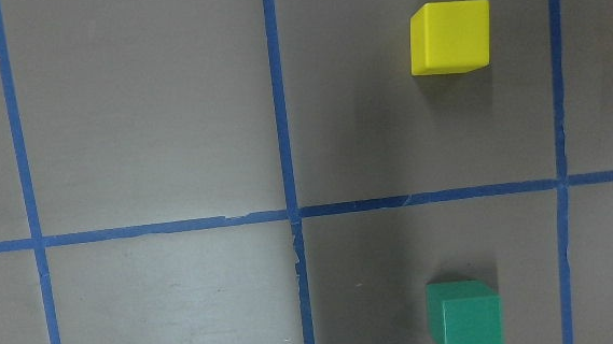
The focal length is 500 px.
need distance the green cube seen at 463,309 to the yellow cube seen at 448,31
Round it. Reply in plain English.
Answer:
Around 9 inches, point to point.
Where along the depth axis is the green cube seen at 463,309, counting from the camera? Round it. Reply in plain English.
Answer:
16 inches, roughly.
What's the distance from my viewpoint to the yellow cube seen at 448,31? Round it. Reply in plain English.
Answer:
15 inches or so.
